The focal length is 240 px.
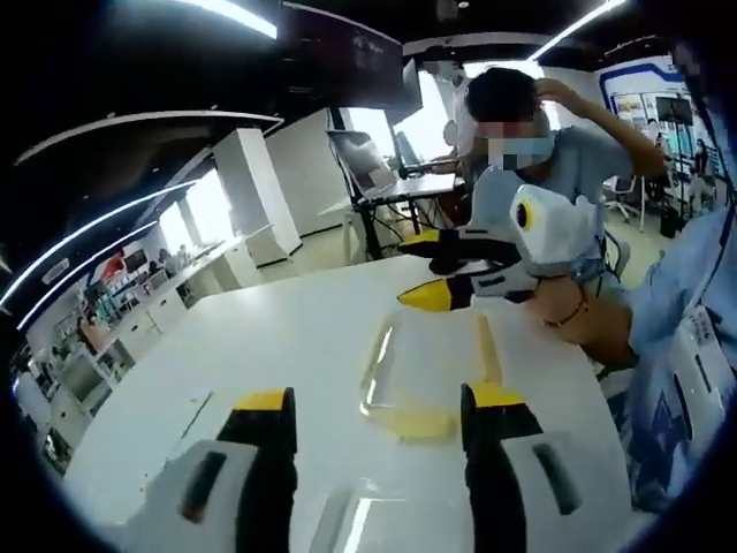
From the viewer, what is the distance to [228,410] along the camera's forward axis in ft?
0.930

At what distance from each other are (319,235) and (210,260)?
8.869ft

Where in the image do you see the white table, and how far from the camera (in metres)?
[265, 334], 0.466 metres

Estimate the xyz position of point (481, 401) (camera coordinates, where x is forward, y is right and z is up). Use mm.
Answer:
(83, 44, -52)

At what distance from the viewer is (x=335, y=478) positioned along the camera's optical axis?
0.173 meters

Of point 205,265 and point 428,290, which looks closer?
point 428,290

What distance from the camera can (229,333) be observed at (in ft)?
1.698

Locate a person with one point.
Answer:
[553, 150]

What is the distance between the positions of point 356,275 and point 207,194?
534.8cm

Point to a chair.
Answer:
(623, 187)

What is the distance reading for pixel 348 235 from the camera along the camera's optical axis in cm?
230.5

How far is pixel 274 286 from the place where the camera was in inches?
28.31

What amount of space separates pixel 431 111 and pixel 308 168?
103.17 inches

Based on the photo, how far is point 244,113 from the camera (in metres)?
2.818

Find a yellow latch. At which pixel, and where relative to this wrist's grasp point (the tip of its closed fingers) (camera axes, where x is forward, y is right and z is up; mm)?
(417, 423), offset (89, 46, -101)

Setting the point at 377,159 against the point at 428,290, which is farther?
the point at 377,159

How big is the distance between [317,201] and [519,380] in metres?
4.961

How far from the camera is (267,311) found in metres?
0.569

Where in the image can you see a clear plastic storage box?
(432, 369)

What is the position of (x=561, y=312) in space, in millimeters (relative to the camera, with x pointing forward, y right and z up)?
(202, 199, -40)

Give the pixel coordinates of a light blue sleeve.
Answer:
(661,294)

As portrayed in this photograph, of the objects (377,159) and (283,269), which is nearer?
(377,159)

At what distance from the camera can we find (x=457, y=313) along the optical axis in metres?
0.351
